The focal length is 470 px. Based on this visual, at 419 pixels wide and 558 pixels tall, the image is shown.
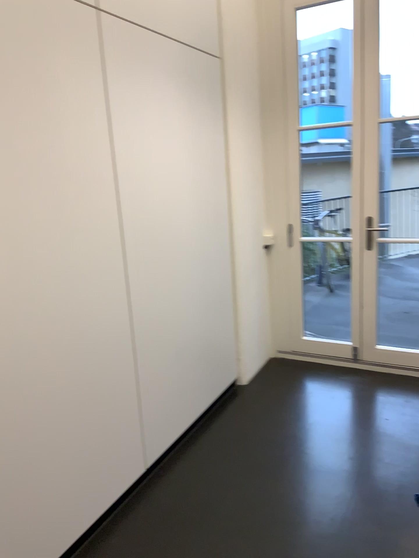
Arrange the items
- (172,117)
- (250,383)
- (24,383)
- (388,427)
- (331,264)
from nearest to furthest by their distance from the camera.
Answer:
(24,383), (172,117), (388,427), (250,383), (331,264)

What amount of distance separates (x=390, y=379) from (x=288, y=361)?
748mm

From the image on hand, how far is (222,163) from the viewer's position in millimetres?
2928

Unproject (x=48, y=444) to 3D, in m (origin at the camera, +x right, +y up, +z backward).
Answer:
(-0.60, -0.64, -1.73)

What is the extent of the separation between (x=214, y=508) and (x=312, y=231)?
7.02 feet

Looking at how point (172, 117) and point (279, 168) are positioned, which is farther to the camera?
point (279, 168)

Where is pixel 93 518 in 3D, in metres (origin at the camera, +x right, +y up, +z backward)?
(-0.48, -1.03, -1.95)

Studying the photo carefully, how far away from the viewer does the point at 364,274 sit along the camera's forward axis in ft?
10.7

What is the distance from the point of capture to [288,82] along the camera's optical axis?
3.25 m

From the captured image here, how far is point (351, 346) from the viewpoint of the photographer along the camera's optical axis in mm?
3408

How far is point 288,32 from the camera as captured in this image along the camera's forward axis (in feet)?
10.4

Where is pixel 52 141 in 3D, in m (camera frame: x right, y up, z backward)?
(-0.56, 0.47, -1.68)

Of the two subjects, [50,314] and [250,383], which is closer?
[50,314]

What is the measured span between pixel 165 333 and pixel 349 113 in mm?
1908

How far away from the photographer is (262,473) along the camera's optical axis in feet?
7.54

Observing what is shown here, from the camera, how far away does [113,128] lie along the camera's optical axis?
200 centimetres

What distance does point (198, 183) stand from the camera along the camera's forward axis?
8.80 feet

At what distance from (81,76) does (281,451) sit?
2.03 m

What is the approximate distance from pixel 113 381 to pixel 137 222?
0.73 m

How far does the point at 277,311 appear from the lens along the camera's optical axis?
361cm

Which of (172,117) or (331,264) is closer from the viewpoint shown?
(172,117)

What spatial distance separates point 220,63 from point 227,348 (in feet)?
5.90

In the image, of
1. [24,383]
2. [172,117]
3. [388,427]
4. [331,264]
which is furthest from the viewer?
[331,264]
